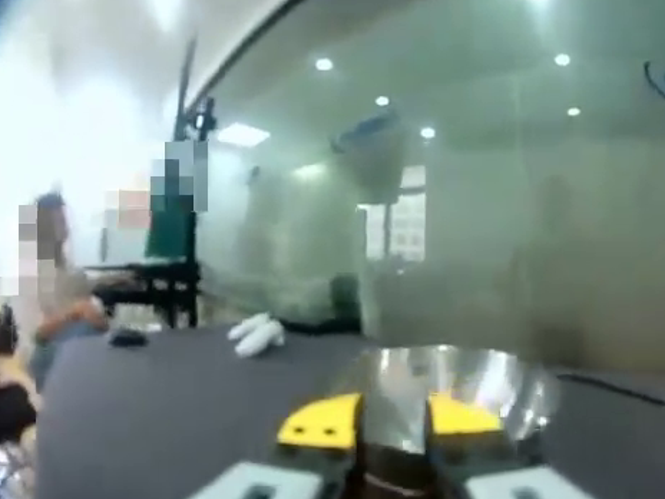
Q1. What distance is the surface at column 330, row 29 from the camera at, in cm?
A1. 95.6 cm from the camera.

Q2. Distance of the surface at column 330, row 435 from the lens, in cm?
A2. That's 7.7 cm.

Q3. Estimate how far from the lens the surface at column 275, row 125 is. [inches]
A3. About 45.5 in.

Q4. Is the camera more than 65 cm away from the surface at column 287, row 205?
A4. yep

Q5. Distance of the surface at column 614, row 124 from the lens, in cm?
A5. Looks like 33.3 cm.

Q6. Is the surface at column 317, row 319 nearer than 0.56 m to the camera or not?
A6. nope

